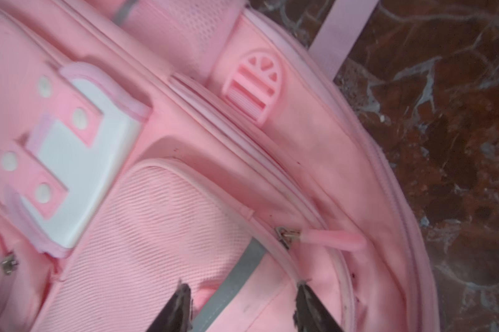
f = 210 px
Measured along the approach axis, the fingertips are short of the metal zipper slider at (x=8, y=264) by 43 mm.
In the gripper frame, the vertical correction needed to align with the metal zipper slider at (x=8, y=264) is 34 mm down.
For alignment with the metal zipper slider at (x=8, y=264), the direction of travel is left.
